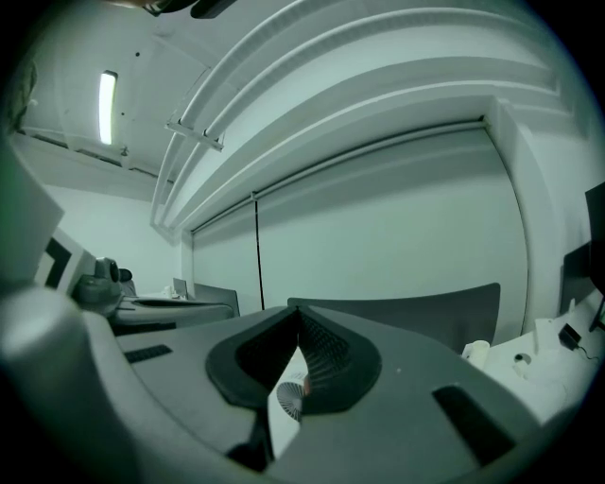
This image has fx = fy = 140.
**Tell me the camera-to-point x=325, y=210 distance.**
About 85.5 centimeters.

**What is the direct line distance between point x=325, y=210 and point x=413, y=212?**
About 48.3 centimeters.

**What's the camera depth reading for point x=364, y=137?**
About 67.8 centimeters.

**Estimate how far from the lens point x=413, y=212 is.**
About 58.8 centimeters.

